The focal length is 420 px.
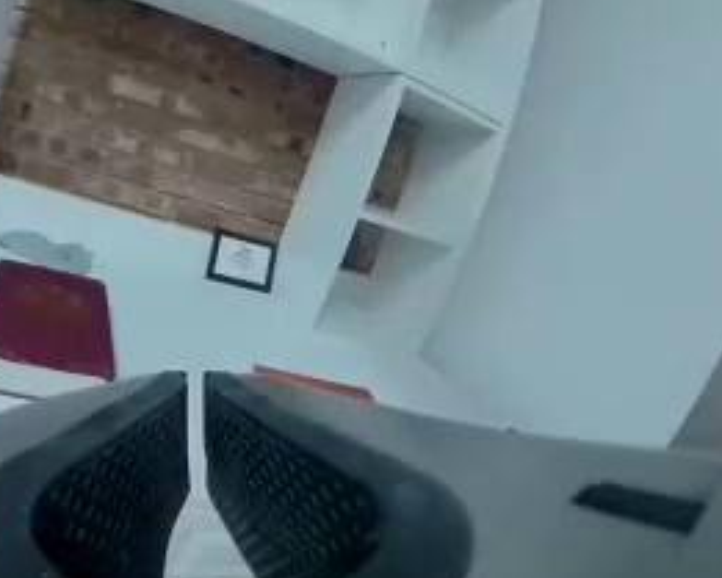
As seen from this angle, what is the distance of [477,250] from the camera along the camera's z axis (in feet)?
4.218

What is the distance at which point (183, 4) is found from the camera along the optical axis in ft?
1.820

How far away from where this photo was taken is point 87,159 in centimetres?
70.6

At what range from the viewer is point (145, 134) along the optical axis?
0.749 m

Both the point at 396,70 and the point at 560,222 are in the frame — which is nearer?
the point at 396,70

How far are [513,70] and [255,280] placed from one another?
690 millimetres

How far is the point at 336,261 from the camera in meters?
0.766

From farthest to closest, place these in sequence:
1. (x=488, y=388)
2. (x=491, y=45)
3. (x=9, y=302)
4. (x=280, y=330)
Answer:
(x=488, y=388), (x=491, y=45), (x=280, y=330), (x=9, y=302)

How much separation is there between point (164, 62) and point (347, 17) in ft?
1.326

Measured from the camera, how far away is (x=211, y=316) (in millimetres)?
698

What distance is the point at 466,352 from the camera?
126.6 cm

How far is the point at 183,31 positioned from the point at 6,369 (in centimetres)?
73.2

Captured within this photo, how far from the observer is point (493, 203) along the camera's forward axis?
1.256 meters

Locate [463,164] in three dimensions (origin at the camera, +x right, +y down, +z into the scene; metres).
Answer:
(0.225, -0.251, 0.915)

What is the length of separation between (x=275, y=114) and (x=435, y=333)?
0.808 meters

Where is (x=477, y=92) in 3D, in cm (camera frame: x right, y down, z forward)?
(27.0, -39.8, 88.4)

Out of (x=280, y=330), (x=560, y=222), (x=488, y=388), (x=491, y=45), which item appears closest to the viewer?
(x=280, y=330)

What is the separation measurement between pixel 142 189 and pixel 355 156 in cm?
45.7

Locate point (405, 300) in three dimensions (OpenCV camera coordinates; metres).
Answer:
(0.097, 0.025, 0.993)

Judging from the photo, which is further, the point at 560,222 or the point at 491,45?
the point at 560,222

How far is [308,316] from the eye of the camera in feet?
2.650

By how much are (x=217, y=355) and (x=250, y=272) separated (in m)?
0.324

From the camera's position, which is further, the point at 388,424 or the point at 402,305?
the point at 402,305
